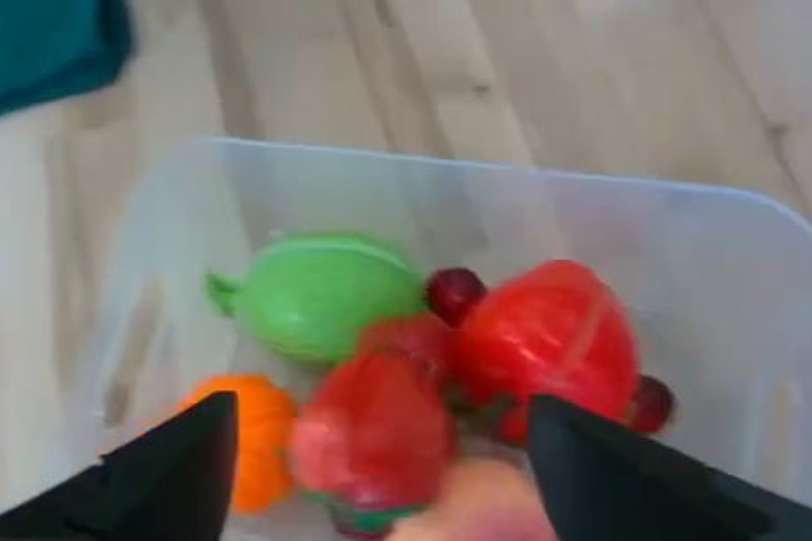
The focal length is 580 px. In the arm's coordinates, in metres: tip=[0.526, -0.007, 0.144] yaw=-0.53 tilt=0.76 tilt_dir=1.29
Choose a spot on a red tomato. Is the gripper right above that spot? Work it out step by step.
Red tomato: at (544, 343)
Where the gripper would land: (416, 459)
Error right in the picture ≈ 0.039 m
Error up in the picture ≈ 0.034 m
Picture right, in the arm's axes = (cos(yaw), sin(yaw)) = (cos(-0.53), sin(-0.53)) = (0.863, -0.506)
Picture up, in the arm's axes = (-sin(yaw), cos(yaw)) = (0.506, 0.863)
Move = error right * picture right + error up * picture up = 0.039 * (0.863, -0.506) + 0.034 * (0.506, 0.863) = (0.051, 0.010) m
New position = tip + move = (0.526, -0.007) + (0.051, 0.010) = (0.577, 0.003) m
Distance to move = sqrt(0.051^2 + 0.010^2) = 0.052 m
Lined up (within 0.02 m)? 0.052 >= 0.02, so no
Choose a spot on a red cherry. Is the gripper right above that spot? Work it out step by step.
Red cherry: at (456, 289)
Where the gripper would land: (416, 459)
Error right in the picture ≈ 0.015 m
Error up in the picture ≈ 0.066 m
Picture right, in the arm's axes = (cos(yaw), sin(yaw)) = (cos(-0.53), sin(-0.53)) = (0.863, -0.506)
Picture up, in the arm's axes = (-sin(yaw), cos(yaw)) = (0.506, 0.863)
Move = error right * picture right + error up * picture up = 0.015 * (0.863, -0.506) + 0.066 * (0.506, 0.863) = (0.046, 0.049) m
New position = tip + move = (0.526, -0.007) + (0.046, 0.049) = (0.572, 0.042) m
Distance to move = sqrt(0.046^2 + 0.049^2) = 0.067 m
Lined up (within 0.02 m)? 0.067 >= 0.02, so no
